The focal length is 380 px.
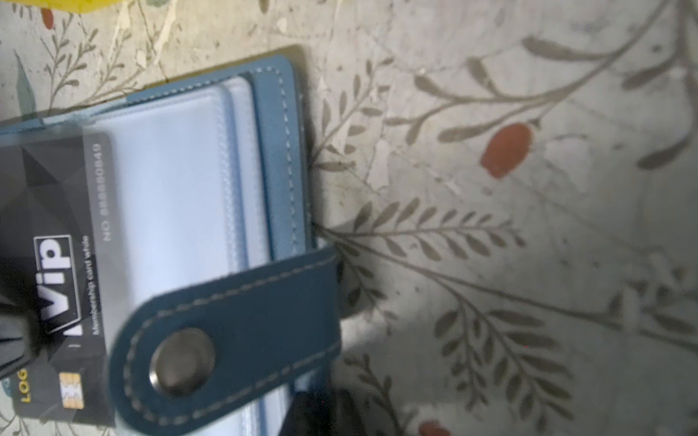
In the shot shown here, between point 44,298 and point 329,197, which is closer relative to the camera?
point 329,197

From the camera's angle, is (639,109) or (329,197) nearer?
(639,109)

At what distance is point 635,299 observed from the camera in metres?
0.074

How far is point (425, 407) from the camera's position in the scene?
0.091 m

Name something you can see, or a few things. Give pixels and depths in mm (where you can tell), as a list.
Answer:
- snap strap (228, 333)
- clear sleeve (174, 169)
- tabletop (562, 169): 75 mm
- black VIP credit card (51, 274): 113 mm
- blue card holder (275, 145): 89 mm

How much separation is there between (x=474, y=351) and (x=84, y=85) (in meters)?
0.143

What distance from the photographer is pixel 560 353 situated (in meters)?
0.079

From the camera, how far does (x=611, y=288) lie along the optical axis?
0.246 ft

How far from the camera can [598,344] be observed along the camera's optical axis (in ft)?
0.252

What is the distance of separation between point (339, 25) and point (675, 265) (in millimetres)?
79

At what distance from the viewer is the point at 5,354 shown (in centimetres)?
11.1

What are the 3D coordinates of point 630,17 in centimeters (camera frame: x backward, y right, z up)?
(-6.8, 4.9, 3.3)

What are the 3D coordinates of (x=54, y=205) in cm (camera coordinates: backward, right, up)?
(-10.9, -8.9, 0.4)

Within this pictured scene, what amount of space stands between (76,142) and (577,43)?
0.411 feet

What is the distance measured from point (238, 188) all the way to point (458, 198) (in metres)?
0.050

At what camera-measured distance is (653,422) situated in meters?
0.075

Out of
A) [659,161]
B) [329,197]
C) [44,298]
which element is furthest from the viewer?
[44,298]

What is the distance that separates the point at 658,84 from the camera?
6.8 centimetres
